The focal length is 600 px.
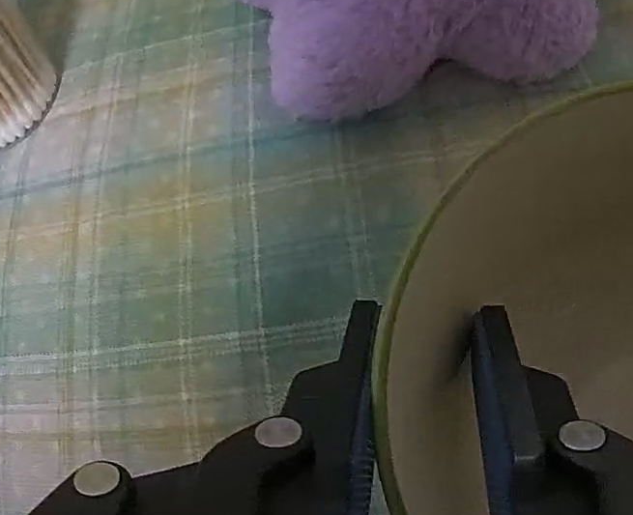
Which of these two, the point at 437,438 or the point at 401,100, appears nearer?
the point at 437,438

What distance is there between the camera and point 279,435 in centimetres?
8.3

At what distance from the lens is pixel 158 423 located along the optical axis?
17.4 centimetres

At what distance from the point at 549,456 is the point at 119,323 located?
149 mm

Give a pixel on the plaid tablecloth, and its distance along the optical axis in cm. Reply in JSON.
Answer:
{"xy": [50, 265], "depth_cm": 20.4}

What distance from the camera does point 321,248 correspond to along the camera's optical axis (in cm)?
18.6

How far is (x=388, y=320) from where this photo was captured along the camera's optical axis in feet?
0.32

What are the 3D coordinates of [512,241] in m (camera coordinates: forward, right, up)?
(0.121, 0.041, 0.003)

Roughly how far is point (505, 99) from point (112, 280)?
0.15 meters

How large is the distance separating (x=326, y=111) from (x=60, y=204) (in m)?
0.11

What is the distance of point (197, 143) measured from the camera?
212mm

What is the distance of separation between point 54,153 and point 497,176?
18.5 centimetres

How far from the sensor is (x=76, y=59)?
246mm

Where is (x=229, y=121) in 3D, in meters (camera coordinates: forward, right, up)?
(0.213, -0.033, 0.049)

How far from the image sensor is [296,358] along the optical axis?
6.84 inches

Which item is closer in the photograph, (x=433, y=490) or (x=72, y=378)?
(x=433, y=490)

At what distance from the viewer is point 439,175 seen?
0.19 m

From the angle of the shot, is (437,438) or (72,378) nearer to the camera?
(437,438)
